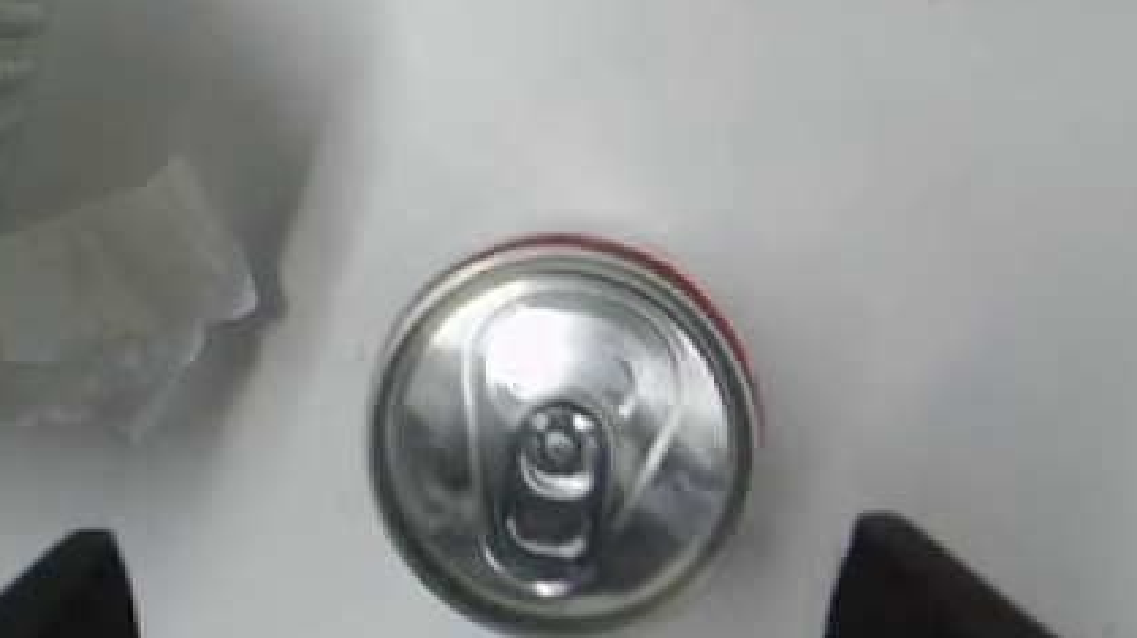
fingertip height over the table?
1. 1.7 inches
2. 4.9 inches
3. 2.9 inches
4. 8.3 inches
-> 4
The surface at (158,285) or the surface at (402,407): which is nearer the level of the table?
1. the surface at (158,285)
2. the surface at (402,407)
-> 1
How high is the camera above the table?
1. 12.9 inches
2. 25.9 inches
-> 1
